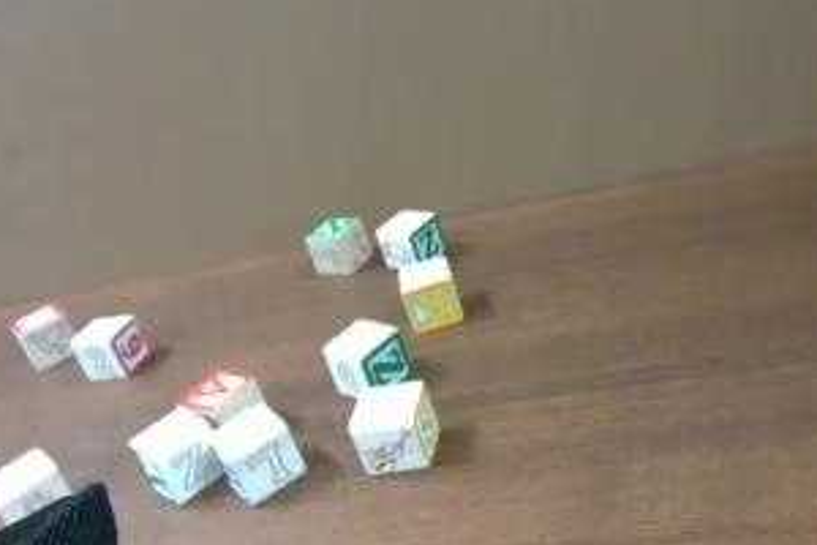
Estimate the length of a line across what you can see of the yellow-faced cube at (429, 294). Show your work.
Actual span: about 4.0 cm
Edges: (418, 261), (440, 326)
Span in the image = sqrt((440 - 418)^2 + (326 - 261)^2) = 69 px
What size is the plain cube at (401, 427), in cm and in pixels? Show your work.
Actual span: about 3.8 cm
Edges: (352, 435), (436, 422)
Span in the image = sqrt((436 - 352)^2 + (435 - 422)^2) = 85 px
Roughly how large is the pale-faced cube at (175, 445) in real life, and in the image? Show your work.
Actual span: about 3.9 cm
Edges: (158, 420), (203, 488)
Span in the image = sqrt((203 - 158)^2 + (488 - 420)^2) = 82 px
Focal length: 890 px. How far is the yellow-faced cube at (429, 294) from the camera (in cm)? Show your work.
Depth = focal length * actual span / span in the image = 890 * 4.0 / 69 = 51.6 cm
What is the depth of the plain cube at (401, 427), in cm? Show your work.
Depth = focal length * actual span / span in the image = 890 * 3.8 / 85 = 39.8 cm
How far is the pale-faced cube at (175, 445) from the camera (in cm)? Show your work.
Depth = focal length * actual span / span in the image = 890 * 3.9 / 82 = 42.3 cm
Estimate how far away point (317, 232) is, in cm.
60.2
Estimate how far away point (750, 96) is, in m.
0.60
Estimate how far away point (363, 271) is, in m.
0.59
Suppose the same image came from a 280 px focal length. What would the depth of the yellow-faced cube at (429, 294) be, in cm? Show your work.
Depth = focal length * actual span / span in the image = 280 * 4.0 / 69 = 16.2 cm
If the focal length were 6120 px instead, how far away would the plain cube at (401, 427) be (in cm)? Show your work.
Depth = focal length * actual span / span in the image = 6120 * 3.8 / 85 = 273.6 cm
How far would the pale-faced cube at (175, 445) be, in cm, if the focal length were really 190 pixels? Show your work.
Depth = focal length * actual span / span in the image = 190 * 3.9 / 82 = 9.0 cm
